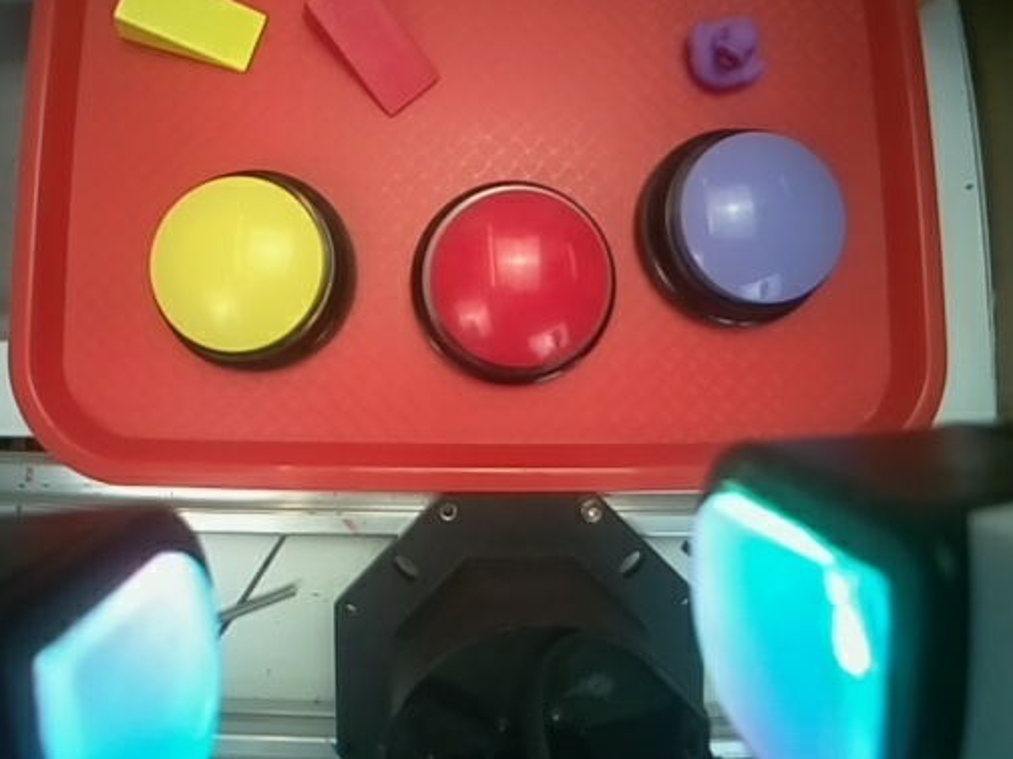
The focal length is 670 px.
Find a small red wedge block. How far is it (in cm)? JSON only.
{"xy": [372, 41], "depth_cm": 28.6}
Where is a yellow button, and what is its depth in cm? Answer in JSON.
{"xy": [240, 264], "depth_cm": 25.5}
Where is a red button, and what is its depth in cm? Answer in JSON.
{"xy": [513, 278], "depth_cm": 26.1}
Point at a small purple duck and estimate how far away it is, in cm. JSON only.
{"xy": [728, 55], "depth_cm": 28.6}
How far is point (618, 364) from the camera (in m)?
0.291
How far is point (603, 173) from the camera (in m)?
0.297
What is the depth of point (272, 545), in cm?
28.7
